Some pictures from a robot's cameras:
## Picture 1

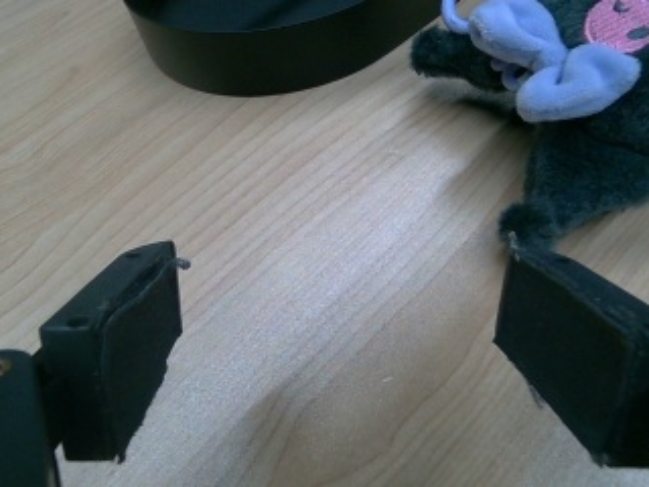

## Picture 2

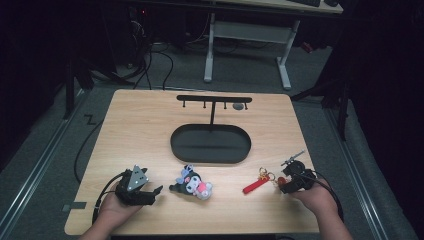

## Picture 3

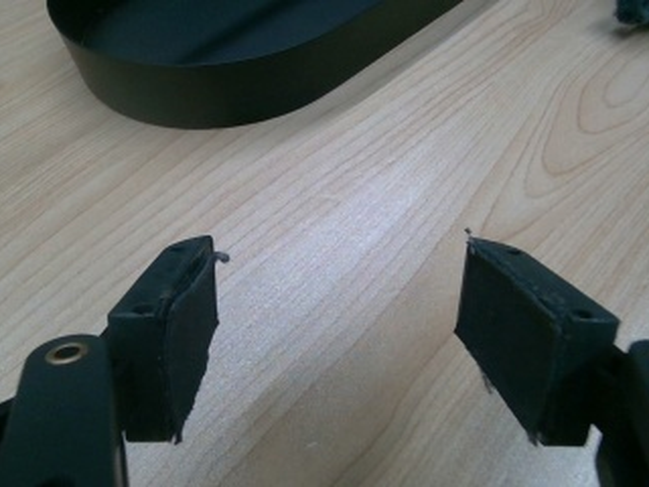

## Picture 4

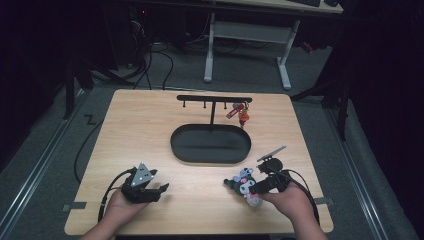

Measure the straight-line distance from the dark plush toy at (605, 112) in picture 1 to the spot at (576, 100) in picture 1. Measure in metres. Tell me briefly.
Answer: Somewhere around 0.012 m.
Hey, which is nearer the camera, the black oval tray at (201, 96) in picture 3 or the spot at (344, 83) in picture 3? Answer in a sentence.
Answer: The black oval tray at (201, 96) in picture 3 is in front.
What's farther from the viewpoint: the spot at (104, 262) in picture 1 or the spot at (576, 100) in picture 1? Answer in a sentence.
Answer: It would be the spot at (104, 262) in picture 1.
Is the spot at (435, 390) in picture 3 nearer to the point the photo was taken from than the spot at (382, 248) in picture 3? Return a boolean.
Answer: true
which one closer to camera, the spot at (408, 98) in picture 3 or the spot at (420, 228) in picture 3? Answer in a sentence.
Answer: I'd say the spot at (420, 228) in picture 3.
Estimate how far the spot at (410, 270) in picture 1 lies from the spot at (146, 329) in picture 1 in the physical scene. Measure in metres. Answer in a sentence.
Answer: They're about 0.086 m apart.
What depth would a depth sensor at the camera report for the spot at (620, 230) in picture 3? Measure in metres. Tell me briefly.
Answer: Looks like 0.157 m.
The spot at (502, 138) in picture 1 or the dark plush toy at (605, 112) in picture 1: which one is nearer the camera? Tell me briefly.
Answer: the dark plush toy at (605, 112) in picture 1
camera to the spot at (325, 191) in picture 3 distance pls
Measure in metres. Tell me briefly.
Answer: 0.167 m or so.
